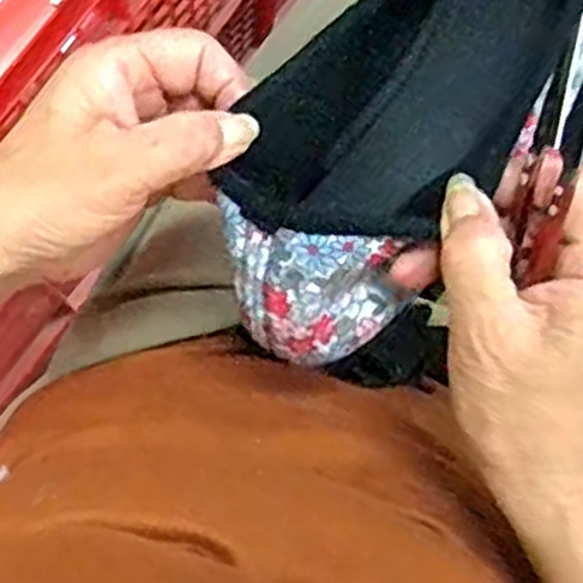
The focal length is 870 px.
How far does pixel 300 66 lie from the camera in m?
0.306

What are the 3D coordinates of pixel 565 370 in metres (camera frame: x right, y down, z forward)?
(0.085, 0.024, 0.273)

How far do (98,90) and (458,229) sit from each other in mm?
128

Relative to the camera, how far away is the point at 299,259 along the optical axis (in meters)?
0.299

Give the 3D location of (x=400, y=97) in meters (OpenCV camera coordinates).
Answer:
(0.039, -0.069, 0.310)

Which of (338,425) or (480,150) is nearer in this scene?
(480,150)

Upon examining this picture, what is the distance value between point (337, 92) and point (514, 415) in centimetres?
12.6

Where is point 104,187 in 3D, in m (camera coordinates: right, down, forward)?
(-0.060, -0.034, 0.279)

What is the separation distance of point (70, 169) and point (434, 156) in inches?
4.97

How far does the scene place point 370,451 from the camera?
365mm

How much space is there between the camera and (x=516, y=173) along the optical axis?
0.950ft

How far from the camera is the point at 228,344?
440 millimetres

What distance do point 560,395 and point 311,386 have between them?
0.152m

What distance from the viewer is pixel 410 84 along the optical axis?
12.12 inches

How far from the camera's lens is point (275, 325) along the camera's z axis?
0.319 m

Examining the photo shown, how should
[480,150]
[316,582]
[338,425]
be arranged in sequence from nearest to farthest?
1. [316,582]
2. [480,150]
3. [338,425]

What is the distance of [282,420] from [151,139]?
0.146 meters

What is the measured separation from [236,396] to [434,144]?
150 millimetres

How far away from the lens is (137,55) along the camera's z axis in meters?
0.292

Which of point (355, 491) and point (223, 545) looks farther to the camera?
point (355, 491)

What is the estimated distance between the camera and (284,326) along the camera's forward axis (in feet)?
1.049

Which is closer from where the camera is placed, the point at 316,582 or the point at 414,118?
the point at 316,582

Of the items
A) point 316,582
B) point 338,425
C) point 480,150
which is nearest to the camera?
point 316,582
